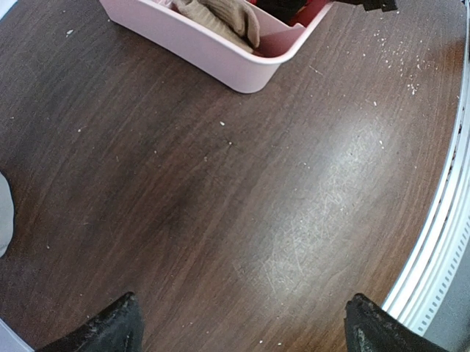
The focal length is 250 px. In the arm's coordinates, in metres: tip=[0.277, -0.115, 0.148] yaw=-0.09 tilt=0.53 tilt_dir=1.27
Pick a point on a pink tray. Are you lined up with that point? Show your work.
Pink tray: at (245, 71)
Where the gripper would land: (225, 251)
Gap right in the picture ≈ 0.010 m
Gap up in the picture ≈ 0.153 m
Picture right, in the arm's axes = (cos(yaw), sin(yaw)) = (cos(-0.09), sin(-0.09)) = (0.996, -0.090)
Picture up, in the arm's axes = (-sin(yaw), cos(yaw)) = (0.090, 0.996)
Move = gap right × picture right + gap up × picture up = 0.010 × (0.996, -0.090) + 0.153 × (0.090, 0.996) = (0.024, 0.151) m
New position = tip + move = (0.277, -0.115) + (0.024, 0.151) = (0.301, 0.036) m
Length of the move = √(0.024² + 0.151²) = 0.153 m
Lined up (within 0.02 m)? 0.153 ≥ 0.02, so no
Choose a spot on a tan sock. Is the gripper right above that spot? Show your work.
Tan sock: at (192, 9)
Where the gripper would land: (225, 251)
Gap right in the picture ≈ -0.037 m
Gap up in the picture ≈ 0.195 m
Picture right, in the arm's axes = (cos(yaw), sin(yaw)) = (cos(-0.09), sin(-0.09)) = (0.996, -0.090)
Picture up, in the arm's axes = (-sin(yaw), cos(yaw)) = (0.090, 0.996)
Move = gap right × picture right + gap up × picture up = -0.037 × (0.996, -0.090) + 0.195 × (0.090, 0.996) = (-0.019, 0.198) m
New position = tip + move = (0.277, -0.115) + (-0.019, 0.198) = (0.258, 0.083) m
Length of the move = √((-0.019)² + 0.198²) = 0.199 m
Lined up (within 0.02 m)? 0.199 ≥ 0.02, so no
